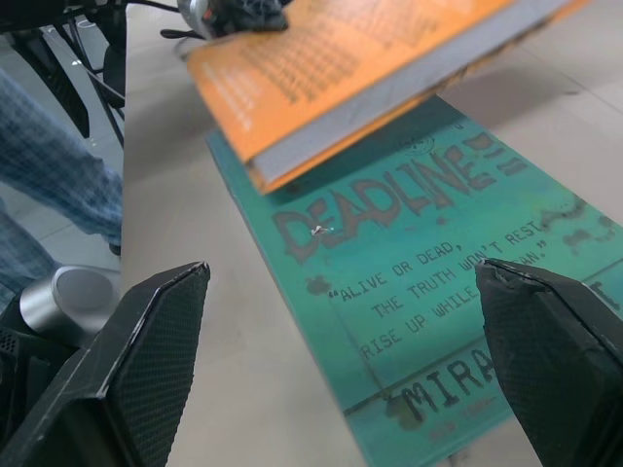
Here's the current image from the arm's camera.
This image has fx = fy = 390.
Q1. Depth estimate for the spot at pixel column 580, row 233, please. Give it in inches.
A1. Its depth is about 7.5 inches.

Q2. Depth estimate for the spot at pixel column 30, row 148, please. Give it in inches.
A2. Its depth is about 32.3 inches.

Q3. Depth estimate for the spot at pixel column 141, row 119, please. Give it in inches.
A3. Its depth is about 14.7 inches.

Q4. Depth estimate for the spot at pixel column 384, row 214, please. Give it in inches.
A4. Its depth is about 8.5 inches.

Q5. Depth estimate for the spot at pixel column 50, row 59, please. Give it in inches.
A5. Its depth is about 32.2 inches.

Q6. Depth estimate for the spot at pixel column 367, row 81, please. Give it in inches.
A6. Its depth is about 8.1 inches.

